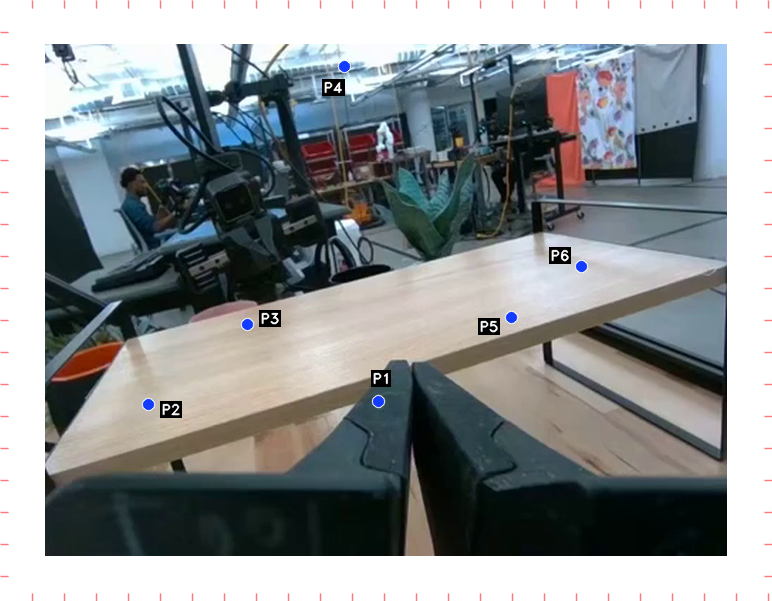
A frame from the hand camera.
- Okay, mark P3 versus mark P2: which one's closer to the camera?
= mark P2
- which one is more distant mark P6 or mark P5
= mark P6
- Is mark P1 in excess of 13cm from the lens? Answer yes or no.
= No
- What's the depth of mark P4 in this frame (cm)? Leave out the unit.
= 344.6
